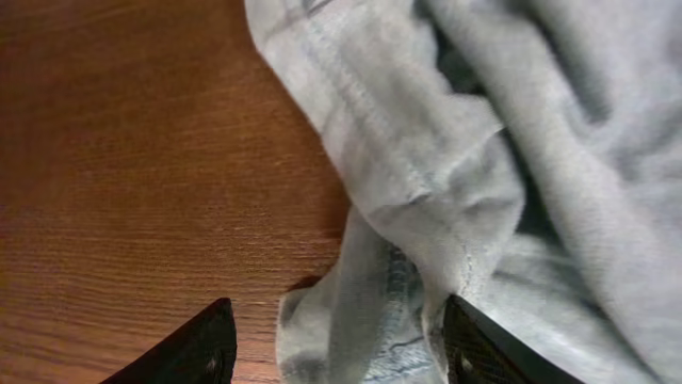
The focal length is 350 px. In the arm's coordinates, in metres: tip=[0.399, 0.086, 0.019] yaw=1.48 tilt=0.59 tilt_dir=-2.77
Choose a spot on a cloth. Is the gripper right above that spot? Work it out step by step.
Cloth: pixel (491, 107)
Where the gripper would land: (348, 306)
Offset right in the image ≈ 0.041 m
Offset up in the image ≈ 0.058 m
Image right, in the arm's axes = (cos(yaw), sin(yaw)) = (cos(1.48), sin(1.48)) = (0.091, 0.996)
Image up, in the arm's axes = (-sin(yaw), cos(yaw)) = (-0.996, 0.091)
Move = offset right × image right + offset up × image up = 0.041 × (0.091, 0.996) + 0.058 × (-0.996, 0.091) = (-0.054, 0.046) m
Target = tip + move = (0.399, 0.086) + (-0.054, 0.046) = (0.345, 0.132) m
Length of the move = √((-0.054)² + 0.046²) = 0.071 m
Lined up (within 0.02 m)? 0.071 ≥ 0.02, so no
